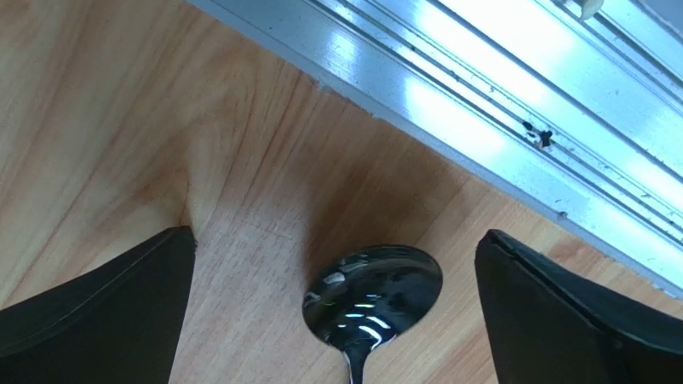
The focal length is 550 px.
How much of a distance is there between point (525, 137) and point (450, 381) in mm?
89

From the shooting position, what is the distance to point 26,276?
152 millimetres

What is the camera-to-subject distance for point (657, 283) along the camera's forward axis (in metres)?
0.18

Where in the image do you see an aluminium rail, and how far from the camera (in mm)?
(513,41), 139 mm

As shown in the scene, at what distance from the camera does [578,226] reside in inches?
6.53

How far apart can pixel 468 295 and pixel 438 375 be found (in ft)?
0.11

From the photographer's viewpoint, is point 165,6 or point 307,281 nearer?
point 165,6

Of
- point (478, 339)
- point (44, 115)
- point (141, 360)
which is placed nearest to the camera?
point (141, 360)

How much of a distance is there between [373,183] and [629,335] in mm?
84

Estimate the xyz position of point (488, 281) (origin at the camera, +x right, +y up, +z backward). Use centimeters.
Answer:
(3.7, -2.2, -13.8)

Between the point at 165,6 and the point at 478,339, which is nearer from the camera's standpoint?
the point at 165,6

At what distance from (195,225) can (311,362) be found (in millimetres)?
61

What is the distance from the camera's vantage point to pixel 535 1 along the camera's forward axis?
0.14 m

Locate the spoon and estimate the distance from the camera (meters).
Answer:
[371, 296], 0.159 meters

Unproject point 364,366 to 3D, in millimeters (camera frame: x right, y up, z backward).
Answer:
(7, -57, -180)

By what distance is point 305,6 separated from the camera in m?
0.13

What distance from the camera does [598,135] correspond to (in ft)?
0.50

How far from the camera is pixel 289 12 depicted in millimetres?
129

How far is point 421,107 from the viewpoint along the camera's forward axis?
0.14m
